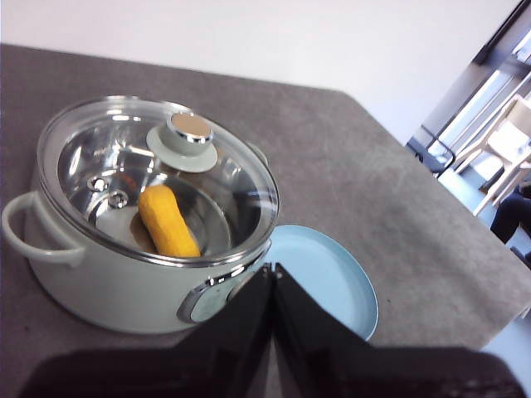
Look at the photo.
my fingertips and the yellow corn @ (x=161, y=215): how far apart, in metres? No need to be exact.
Around 0.29 m, I'd say.
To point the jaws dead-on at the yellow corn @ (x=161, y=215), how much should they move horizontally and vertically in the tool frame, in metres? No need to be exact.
It's 0.12 m to the left and 0.08 m down.
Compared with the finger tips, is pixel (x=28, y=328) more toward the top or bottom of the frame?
Pixel (x=28, y=328) is nearer the bottom of the frame than the finger tips.
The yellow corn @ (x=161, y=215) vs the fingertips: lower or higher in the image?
In the image, the yellow corn @ (x=161, y=215) appears higher than the fingertips.
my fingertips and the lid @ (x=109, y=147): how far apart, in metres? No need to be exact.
Around 0.35 m, I'd say.
